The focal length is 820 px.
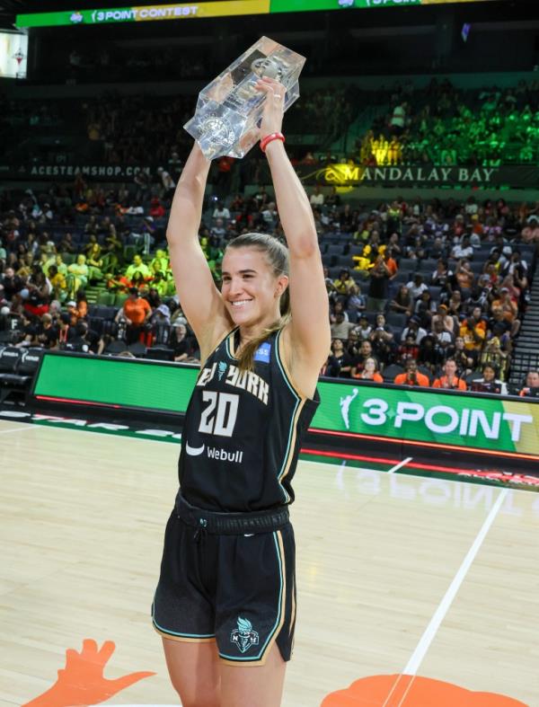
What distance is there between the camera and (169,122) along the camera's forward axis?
2539 centimetres

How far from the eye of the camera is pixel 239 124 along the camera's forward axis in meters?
2.48

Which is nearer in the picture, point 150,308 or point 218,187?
point 150,308

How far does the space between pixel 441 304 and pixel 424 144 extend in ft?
26.4

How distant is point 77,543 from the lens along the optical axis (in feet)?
19.3

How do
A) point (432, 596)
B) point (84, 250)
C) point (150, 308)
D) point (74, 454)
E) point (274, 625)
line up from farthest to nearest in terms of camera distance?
point (84, 250) → point (150, 308) → point (74, 454) → point (432, 596) → point (274, 625)

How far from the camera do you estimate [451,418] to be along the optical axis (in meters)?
10.1

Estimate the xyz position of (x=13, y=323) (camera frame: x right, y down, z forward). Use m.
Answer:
(-4.71, -0.54, 15.02)

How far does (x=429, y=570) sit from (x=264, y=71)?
427 centimetres

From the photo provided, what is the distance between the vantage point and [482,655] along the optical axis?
4367 millimetres

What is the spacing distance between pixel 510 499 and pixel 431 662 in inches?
178

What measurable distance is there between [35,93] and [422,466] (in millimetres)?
23464

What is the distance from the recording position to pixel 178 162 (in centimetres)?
2320

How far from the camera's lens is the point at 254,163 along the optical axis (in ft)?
74.8

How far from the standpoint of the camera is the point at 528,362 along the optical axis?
13.9 m

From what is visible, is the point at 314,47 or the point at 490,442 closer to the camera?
the point at 490,442

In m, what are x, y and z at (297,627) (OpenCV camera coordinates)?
(0.16, 1.54, 4.59)

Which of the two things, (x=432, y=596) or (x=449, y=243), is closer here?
(x=432, y=596)

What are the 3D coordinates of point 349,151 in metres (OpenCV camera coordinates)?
(2.24, -5.62, 22.73)

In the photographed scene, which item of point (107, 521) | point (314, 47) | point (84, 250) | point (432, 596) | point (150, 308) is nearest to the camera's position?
point (432, 596)

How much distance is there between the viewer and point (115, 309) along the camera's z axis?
16.4 metres

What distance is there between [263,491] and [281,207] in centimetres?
76

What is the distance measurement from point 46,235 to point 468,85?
478 inches
